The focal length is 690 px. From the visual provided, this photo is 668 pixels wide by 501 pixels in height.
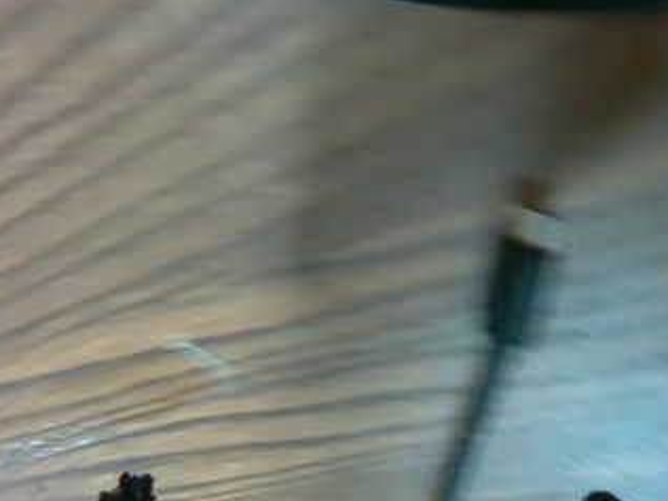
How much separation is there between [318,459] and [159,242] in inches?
2.60

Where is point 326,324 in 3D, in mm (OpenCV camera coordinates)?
(-1, 16, 152)

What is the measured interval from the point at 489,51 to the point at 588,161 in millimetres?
27

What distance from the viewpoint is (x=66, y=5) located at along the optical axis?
0.136 metres

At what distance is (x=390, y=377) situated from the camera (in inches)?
6.06

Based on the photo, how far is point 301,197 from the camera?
0.461 feet

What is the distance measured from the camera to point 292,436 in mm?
169

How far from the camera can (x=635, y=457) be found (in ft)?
0.479

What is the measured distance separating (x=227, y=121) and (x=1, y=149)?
0.054m

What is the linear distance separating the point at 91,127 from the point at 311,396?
7.6 centimetres

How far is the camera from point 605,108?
0.385 feet

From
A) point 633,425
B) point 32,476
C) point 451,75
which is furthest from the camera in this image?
point 32,476

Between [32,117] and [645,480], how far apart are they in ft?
0.510

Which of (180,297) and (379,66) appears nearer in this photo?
(379,66)

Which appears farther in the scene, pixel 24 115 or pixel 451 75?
pixel 24 115

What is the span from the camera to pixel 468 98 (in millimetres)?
123

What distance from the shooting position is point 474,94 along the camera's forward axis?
12.2 centimetres

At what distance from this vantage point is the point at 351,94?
0.128 metres

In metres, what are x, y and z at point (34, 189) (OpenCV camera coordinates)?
(-0.066, -0.013, 0.157)

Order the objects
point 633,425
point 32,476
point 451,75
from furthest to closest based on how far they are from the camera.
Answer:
point 32,476 > point 633,425 > point 451,75

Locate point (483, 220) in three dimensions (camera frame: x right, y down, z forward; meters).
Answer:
(0.029, -0.006, 0.132)

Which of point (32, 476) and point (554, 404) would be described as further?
point (32, 476)

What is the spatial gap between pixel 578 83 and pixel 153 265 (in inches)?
3.85
